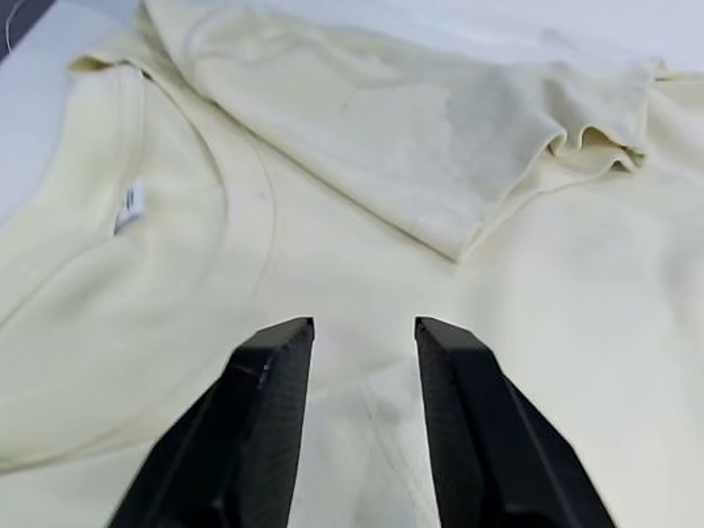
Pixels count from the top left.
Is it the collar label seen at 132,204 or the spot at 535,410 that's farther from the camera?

Of the collar label seen at 132,204 and the spot at 535,410, the one farther from the camera is the collar label seen at 132,204.

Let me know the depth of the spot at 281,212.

Measured from the camera, the spot at 281,212 is 18.1 cm away.

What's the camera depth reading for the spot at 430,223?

The distance from the camera to the spot at 430,223 is 17.7 cm.

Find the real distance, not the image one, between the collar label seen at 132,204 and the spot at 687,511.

The direct distance between the collar label seen at 132,204 and the spot at 687,511 works out to 23.0 cm.

